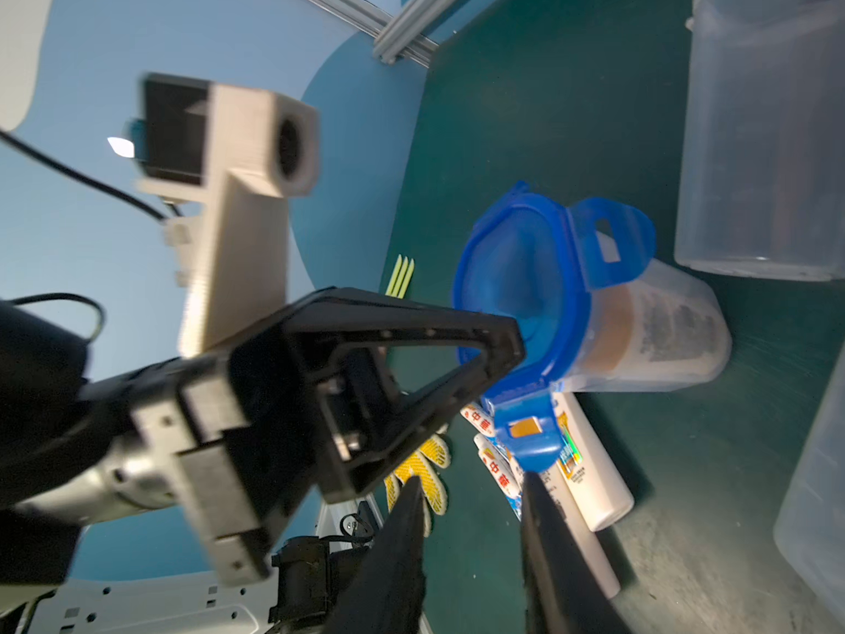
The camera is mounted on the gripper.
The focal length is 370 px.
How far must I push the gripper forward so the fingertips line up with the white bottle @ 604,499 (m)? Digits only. 0.095
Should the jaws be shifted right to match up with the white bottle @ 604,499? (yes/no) yes
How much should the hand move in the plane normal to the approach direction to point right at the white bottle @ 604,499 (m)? 0.089 to the right, 0.131 down
